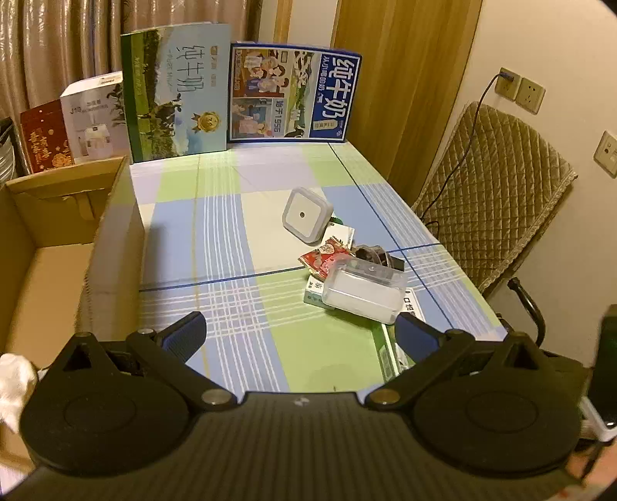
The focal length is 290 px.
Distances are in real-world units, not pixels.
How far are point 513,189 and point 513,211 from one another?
6.5 centimetres

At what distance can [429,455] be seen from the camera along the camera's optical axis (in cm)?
4.0

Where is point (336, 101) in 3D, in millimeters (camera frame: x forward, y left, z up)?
(601, -81, 327)

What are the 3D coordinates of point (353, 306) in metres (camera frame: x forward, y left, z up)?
(0.295, -0.055, -0.066)

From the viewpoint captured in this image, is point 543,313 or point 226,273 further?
point 543,313

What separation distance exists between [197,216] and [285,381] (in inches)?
11.14

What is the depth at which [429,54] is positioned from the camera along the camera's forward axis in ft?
2.191

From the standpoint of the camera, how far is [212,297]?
330 millimetres

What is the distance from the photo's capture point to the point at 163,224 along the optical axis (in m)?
0.403

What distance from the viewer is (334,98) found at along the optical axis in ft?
1.947

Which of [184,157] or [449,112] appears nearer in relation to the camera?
[184,157]

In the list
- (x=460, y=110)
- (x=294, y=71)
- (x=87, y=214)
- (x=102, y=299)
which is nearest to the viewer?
(x=102, y=299)

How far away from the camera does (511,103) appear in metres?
0.617

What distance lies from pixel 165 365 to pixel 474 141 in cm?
95.0

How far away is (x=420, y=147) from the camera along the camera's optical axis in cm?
93.6

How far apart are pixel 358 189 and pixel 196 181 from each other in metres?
0.305

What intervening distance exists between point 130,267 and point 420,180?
3.457 ft

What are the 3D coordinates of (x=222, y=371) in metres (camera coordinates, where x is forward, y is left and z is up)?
(0.265, 0.080, -0.131)

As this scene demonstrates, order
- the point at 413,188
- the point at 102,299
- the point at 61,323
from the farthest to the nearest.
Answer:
the point at 413,188 → the point at 61,323 → the point at 102,299

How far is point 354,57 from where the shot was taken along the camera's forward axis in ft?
1.739

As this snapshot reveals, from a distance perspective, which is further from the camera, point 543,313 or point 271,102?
point 543,313

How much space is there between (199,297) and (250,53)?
47.2 centimetres

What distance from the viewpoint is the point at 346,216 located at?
18.66 inches
